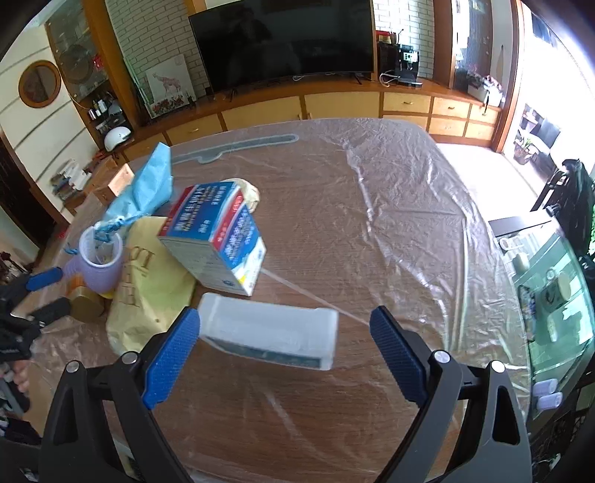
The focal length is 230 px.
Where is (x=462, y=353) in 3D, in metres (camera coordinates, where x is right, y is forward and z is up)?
(0.136, 0.126, -0.080)

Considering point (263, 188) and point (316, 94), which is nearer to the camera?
point (263, 188)

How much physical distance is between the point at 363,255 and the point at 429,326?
82 mm

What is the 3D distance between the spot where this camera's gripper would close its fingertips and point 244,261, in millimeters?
55

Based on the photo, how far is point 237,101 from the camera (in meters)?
1.309

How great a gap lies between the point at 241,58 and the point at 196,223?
67.31 inches

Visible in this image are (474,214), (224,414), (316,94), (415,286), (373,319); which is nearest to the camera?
(373,319)

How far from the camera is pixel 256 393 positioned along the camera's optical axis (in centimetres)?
13.9

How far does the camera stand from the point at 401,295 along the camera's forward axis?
16.3cm

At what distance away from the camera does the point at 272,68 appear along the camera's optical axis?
126.4cm

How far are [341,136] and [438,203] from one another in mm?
173

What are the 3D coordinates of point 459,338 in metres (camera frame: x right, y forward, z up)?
(0.136, 0.133, -0.069)

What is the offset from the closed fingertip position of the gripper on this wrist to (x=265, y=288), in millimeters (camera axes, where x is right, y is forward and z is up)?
(-19, 56, 5)

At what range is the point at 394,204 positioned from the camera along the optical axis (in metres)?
0.216

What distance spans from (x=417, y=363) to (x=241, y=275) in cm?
12.6

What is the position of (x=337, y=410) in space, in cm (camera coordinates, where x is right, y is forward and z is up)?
(3.4, 12.5, -10.8)

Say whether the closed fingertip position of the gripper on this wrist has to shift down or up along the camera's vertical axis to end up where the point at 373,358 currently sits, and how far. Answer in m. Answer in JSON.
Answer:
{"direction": "down", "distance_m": 0.040}

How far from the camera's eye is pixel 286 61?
1225 millimetres

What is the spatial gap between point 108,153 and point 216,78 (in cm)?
114.1

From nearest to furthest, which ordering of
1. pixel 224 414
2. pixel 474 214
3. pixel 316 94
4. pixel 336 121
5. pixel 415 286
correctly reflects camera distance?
pixel 224 414, pixel 415 286, pixel 474 214, pixel 336 121, pixel 316 94

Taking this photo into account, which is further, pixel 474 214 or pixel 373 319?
pixel 474 214

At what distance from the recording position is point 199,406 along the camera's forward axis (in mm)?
135

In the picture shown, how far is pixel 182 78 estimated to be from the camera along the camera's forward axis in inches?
55.31

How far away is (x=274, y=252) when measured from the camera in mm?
205

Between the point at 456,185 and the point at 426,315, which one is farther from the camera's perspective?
the point at 456,185

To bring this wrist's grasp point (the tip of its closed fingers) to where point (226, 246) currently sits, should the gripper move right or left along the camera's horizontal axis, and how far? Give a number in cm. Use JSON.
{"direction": "left", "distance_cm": 3.8}

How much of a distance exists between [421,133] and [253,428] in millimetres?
437
